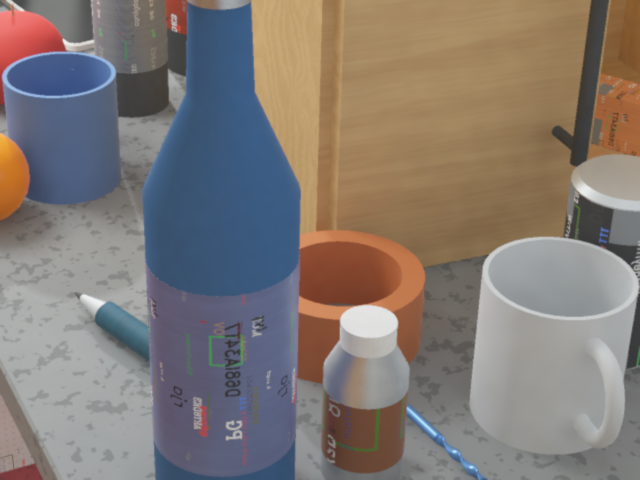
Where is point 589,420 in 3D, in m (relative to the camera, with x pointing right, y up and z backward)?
(0.151, -0.101, -0.786)

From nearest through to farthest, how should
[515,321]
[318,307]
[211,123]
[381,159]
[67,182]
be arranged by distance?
[211,123] → [515,321] → [318,307] → [381,159] → [67,182]

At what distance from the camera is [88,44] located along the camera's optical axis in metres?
1.272

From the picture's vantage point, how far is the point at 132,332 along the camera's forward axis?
2.841 ft

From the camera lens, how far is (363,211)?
3.022 feet

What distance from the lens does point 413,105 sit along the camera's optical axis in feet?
2.935

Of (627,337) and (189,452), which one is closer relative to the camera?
(189,452)

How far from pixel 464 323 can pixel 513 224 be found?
100 millimetres

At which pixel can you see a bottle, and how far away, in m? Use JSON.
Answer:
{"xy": [364, 399], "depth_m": 0.733}

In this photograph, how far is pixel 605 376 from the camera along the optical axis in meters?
0.743

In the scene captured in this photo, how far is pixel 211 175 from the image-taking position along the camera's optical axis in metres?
0.638

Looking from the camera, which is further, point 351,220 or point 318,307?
point 351,220

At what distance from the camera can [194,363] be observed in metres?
0.681

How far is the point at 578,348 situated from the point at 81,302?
32.9cm

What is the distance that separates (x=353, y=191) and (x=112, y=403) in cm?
20.9

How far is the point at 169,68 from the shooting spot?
1242mm

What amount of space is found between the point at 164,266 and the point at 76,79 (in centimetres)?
43.9

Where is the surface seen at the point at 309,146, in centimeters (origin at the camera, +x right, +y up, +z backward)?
(-0.7, 6.1, -91.6)
